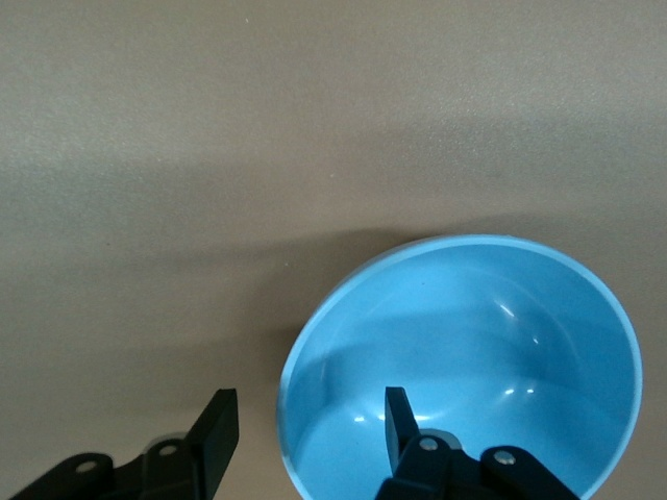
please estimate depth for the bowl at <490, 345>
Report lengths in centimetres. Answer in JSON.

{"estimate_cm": 19.0}

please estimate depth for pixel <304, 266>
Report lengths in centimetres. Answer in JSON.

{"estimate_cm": 18.6}

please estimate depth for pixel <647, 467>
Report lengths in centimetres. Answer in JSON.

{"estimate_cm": 22.7}

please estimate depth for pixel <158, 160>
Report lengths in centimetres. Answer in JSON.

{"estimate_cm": 17.2}

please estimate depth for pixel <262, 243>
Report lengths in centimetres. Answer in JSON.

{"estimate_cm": 18.3}

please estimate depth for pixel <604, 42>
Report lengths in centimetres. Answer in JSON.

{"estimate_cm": 16.9}

